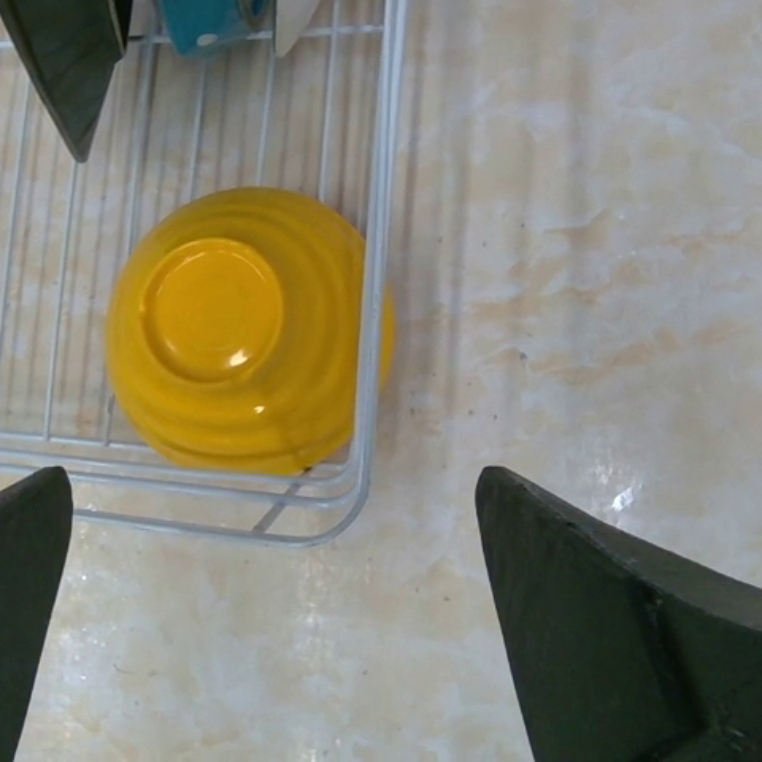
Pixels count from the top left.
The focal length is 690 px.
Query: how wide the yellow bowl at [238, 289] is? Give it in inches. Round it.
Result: 4
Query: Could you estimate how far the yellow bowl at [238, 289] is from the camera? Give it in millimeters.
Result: 248
